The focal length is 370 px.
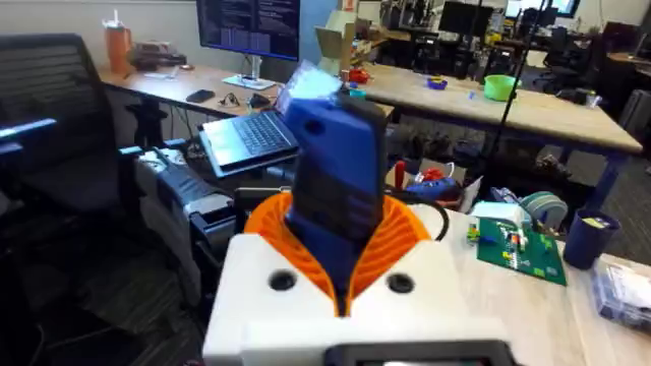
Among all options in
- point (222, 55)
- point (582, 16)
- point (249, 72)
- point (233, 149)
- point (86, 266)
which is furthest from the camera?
point (582, 16)

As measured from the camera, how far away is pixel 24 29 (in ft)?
5.543

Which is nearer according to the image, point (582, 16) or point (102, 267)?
point (102, 267)

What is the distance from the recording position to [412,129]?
9.969 feet

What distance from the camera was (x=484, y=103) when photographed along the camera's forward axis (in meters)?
2.212

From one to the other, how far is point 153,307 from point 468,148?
237.8cm

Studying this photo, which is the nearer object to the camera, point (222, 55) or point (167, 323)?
point (167, 323)

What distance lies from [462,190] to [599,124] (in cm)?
152.6

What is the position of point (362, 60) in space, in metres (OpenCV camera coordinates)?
(0.237, -0.854, 2.709)

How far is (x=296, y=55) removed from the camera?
182.0 centimetres

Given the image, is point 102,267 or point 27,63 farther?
point 102,267

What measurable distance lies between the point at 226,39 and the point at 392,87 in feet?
3.277

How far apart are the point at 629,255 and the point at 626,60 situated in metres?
3.930

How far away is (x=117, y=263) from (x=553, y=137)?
90.40 inches

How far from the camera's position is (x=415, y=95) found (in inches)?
86.76

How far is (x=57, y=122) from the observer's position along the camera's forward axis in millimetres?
1687

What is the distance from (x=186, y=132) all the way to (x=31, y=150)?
1269mm

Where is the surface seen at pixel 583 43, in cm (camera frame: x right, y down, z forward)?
(465.0, -247.3, 682.0)

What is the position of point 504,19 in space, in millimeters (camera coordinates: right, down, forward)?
(2490, -2264, 5321)

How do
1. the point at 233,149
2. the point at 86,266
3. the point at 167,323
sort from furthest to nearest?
the point at 86,266 → the point at 167,323 → the point at 233,149

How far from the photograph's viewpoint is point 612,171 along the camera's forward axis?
1.896 meters

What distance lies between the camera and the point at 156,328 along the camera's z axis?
5.039ft

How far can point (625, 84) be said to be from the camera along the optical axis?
471.0cm
